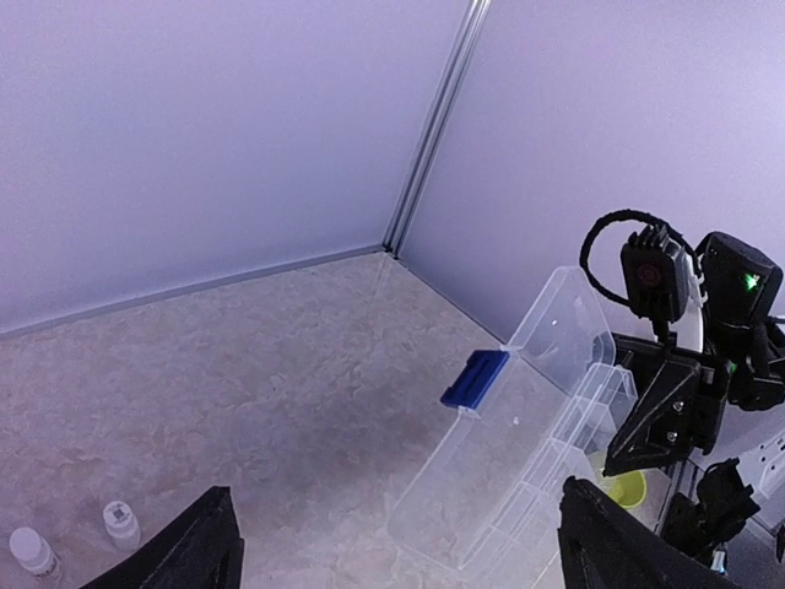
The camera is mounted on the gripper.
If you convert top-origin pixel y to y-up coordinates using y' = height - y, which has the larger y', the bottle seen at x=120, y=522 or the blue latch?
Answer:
the blue latch
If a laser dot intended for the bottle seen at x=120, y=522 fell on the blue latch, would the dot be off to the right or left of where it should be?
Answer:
right
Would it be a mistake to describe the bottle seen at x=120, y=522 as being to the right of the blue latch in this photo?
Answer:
yes
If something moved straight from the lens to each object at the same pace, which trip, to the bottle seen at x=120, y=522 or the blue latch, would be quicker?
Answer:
the blue latch
